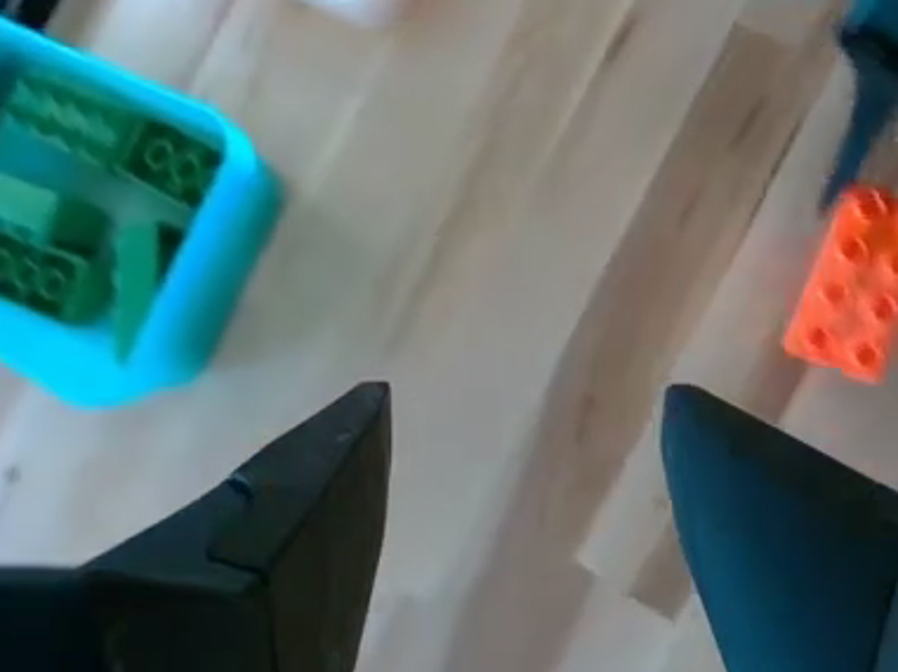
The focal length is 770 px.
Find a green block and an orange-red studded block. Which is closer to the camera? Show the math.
Green block: at (43, 215), depth ≈ 34.5 cm
Orange-red studded block: at (885, 227), depth ≈ 27.5 cm
Compare the depths: 27.5 < 34.5
Closer to the camera: orange-red studded block
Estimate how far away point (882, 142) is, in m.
0.30
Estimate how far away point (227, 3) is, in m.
0.38
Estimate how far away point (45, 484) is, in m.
0.36
